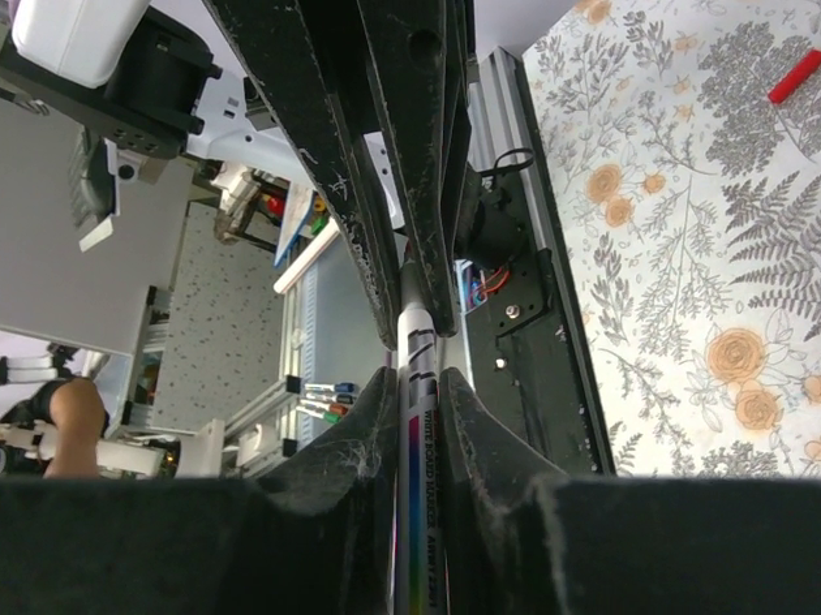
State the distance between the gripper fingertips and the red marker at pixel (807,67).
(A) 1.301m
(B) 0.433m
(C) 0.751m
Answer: B
